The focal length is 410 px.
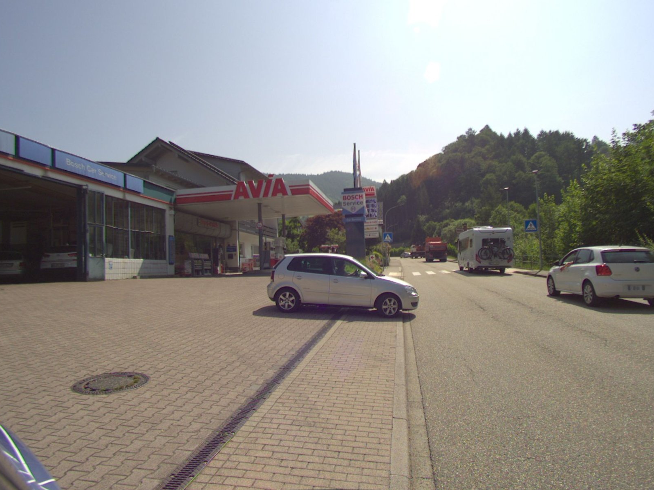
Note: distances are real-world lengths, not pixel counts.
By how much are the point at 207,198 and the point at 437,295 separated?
562 inches

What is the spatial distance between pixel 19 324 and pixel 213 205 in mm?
17114

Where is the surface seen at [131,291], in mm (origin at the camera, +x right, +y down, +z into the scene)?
(-6044, 1406, 12742)

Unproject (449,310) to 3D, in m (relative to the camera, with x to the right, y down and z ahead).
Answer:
(3.13, 1.64, 10.35)

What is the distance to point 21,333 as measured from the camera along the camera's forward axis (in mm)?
6542

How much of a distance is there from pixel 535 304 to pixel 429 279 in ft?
38.6

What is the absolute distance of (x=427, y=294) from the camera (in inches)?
587

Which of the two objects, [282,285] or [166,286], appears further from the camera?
[166,286]

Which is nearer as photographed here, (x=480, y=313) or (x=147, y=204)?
(x=480, y=313)

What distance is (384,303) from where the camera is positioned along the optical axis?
31.7 feet

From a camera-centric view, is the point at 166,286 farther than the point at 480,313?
Yes

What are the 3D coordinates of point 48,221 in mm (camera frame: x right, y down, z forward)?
(-14090, -1186, 20984)

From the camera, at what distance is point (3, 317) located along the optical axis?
7.64 meters

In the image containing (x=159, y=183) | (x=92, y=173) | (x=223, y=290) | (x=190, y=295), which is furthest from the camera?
(x=159, y=183)

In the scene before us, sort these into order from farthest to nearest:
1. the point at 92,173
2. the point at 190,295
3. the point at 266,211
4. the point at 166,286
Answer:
the point at 266,211
the point at 92,173
the point at 166,286
the point at 190,295

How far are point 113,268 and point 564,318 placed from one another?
17.5m

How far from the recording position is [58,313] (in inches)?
334

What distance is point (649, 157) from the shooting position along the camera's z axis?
61.1 feet

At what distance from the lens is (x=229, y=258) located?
30.9 m

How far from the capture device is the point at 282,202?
78.9 feet

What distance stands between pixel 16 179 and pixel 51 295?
9.45 metres

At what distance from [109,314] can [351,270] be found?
5729 millimetres

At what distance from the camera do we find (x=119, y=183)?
739 inches
